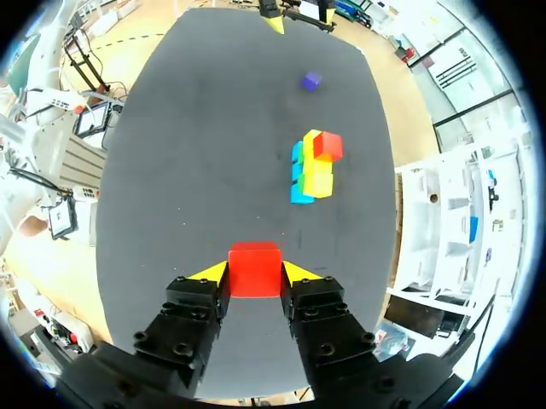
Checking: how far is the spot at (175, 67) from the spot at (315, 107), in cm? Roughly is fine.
33 centimetres
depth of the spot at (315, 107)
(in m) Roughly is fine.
0.35 metres
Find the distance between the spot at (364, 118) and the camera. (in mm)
389 millimetres
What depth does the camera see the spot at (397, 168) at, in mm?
1324 millimetres
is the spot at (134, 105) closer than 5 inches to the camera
no
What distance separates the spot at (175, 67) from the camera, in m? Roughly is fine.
0.29 metres
